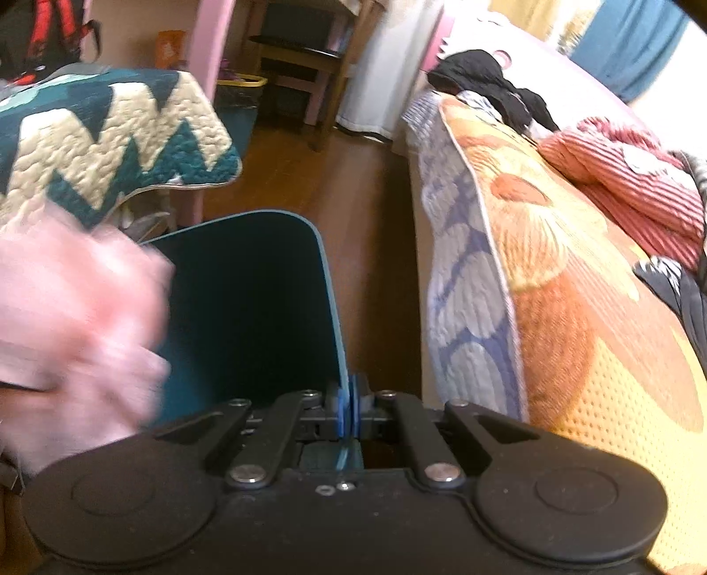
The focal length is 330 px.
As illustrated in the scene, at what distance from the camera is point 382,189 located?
1.132 m

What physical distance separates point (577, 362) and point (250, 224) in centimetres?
22.2

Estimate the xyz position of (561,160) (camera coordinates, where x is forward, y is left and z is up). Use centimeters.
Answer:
(51.0, -42.9, 27.8)

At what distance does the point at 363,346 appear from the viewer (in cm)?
61.7

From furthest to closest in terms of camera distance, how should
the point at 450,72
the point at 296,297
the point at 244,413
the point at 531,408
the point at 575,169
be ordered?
the point at 450,72, the point at 575,169, the point at 296,297, the point at 531,408, the point at 244,413

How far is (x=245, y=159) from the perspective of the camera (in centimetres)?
103.2

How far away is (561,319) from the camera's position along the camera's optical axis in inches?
6.77

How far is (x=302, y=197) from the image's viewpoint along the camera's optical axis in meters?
0.946

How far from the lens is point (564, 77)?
108.5 cm

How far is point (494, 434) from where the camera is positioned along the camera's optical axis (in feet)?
0.239

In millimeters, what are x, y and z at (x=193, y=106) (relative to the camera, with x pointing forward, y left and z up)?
(436, 254, 322)

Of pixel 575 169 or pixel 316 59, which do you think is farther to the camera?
pixel 316 59

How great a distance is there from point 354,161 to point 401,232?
509mm

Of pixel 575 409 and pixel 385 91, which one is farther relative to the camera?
pixel 385 91

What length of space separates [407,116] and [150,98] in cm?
106.7

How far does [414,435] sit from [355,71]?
5.554 ft

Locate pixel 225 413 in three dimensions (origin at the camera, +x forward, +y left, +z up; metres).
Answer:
(0.083, 0.033, -0.031)

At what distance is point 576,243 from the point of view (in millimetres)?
236

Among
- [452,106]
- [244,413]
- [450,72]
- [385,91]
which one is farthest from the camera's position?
[385,91]

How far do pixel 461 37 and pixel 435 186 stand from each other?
1.219 meters

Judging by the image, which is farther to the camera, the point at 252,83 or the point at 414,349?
the point at 252,83

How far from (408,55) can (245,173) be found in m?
1.043

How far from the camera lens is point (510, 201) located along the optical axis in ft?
0.965
